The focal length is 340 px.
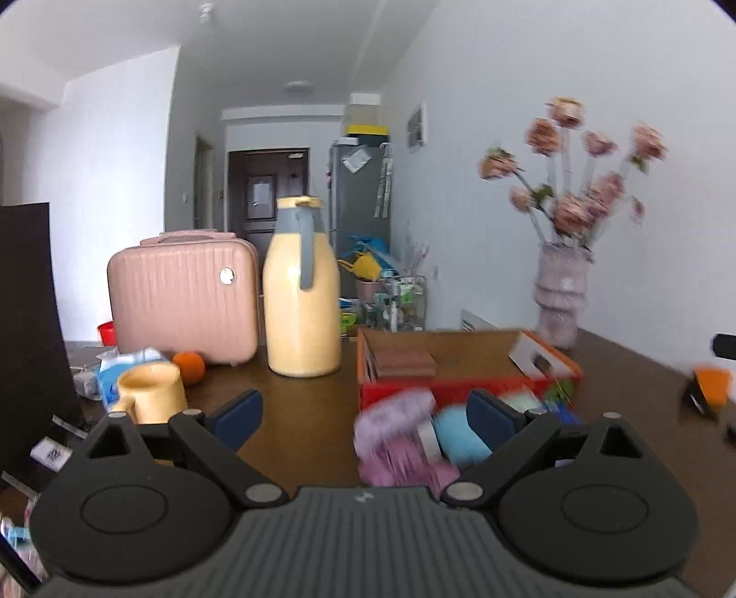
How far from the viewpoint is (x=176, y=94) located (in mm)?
2199

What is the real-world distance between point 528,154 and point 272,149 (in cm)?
412.1

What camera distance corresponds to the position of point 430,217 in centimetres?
216.5

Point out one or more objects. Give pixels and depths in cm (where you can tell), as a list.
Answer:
- open cardboard box [441, 354]
- yellow jug [301, 294]: 55.7 cm
- orange [189, 366]: 52.2 cm

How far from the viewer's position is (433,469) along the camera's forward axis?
26.5cm

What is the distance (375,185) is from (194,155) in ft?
6.394

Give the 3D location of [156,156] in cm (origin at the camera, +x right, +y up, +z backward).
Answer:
(-169.5, 122.8, -220.4)

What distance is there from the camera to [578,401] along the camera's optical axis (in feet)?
1.554

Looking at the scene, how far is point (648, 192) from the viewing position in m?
0.586

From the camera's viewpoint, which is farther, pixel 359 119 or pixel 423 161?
pixel 359 119

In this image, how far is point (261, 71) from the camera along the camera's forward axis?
110.22 inches

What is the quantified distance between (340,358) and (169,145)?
2.681 meters

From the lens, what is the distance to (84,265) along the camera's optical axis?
7.396 feet

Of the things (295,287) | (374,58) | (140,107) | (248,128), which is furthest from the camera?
(248,128)

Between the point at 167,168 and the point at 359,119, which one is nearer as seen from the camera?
the point at 167,168

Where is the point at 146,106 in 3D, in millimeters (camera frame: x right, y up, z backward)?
(-1840, 1694, -2063)

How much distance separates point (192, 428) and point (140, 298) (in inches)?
22.91

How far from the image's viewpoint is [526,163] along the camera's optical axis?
110.5cm
